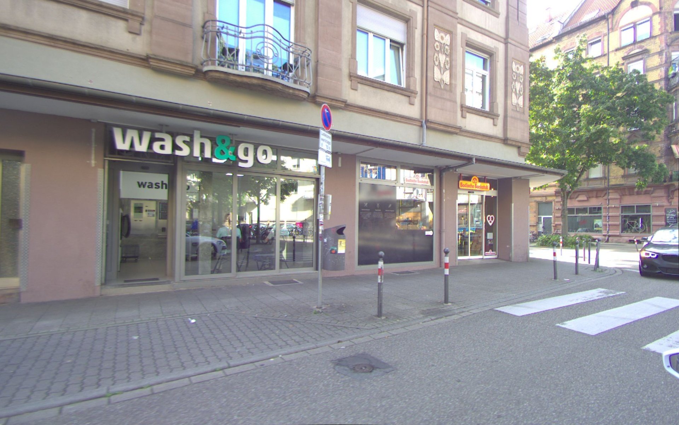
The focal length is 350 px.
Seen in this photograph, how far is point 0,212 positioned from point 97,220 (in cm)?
141

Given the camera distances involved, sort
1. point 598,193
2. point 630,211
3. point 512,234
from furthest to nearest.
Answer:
point 630,211 → point 598,193 → point 512,234

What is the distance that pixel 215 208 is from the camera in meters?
13.6

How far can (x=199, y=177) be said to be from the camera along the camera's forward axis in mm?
7306

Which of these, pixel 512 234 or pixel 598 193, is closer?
pixel 512 234

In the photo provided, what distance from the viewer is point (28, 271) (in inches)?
221

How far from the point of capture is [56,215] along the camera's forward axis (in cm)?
584

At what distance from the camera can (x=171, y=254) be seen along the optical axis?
7199 millimetres

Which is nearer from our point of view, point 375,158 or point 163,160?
point 163,160

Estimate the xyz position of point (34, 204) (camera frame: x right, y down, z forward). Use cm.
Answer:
(-503, -16, 569)

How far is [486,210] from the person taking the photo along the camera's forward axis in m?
15.8

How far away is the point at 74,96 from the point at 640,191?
3530 centimetres

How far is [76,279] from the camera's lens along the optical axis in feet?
19.6

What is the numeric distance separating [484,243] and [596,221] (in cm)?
2360

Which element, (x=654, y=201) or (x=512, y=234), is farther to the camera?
(x=654, y=201)

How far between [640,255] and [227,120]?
11.6m

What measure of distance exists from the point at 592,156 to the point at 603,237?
7645 millimetres

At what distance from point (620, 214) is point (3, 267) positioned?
39022 millimetres

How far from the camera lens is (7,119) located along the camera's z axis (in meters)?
5.54

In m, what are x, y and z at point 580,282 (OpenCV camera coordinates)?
(5.66, 1.54, 8.26)

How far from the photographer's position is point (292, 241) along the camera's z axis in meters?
11.8

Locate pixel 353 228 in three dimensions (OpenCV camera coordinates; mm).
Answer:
(288, 345, 8977)

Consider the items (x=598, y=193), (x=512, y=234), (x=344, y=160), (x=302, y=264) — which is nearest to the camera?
(x=302, y=264)
